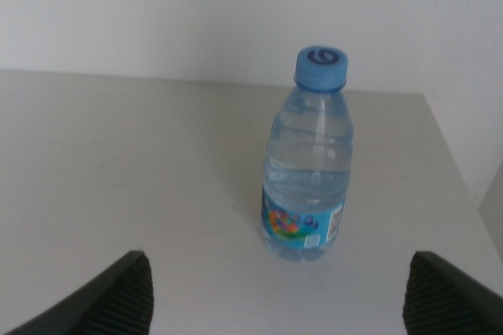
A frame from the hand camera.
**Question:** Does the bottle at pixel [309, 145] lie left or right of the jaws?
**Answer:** That's right.

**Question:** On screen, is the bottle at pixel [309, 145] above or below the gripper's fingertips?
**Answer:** In the picture, the bottle at pixel [309, 145] is above the gripper's fingertips.

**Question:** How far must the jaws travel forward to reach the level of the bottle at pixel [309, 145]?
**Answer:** 163 mm from the fingertips.

